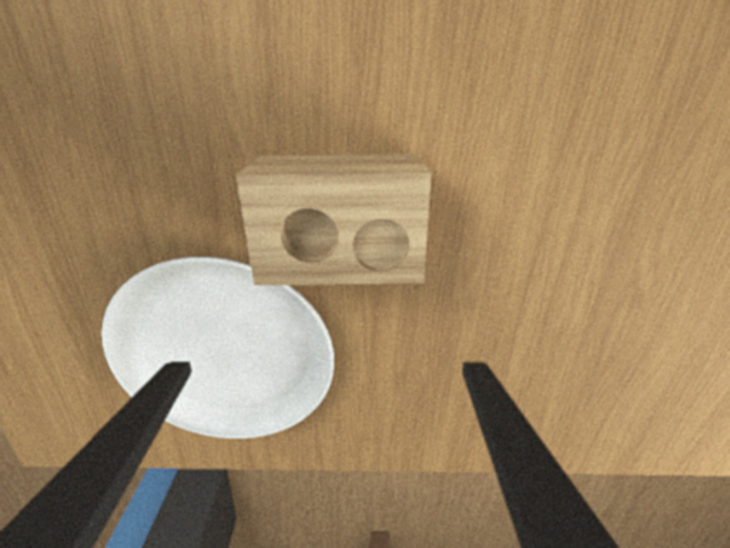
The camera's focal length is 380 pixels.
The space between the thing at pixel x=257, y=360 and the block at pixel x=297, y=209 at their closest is 0.5 inches.
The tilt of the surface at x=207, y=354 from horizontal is 0 degrees.
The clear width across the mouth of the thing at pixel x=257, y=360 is 7.7 inches.
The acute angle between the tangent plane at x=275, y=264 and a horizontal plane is 0 degrees.
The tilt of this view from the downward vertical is 27 degrees.
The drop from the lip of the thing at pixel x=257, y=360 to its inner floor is 0.6 inches.
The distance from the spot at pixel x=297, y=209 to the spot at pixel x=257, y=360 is 7.3 inches.
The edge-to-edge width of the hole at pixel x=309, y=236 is 1.5 inches.
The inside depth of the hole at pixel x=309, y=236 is 0.5 inches.
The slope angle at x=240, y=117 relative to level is 0 degrees.
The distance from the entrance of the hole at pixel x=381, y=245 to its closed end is 0.2 inches.
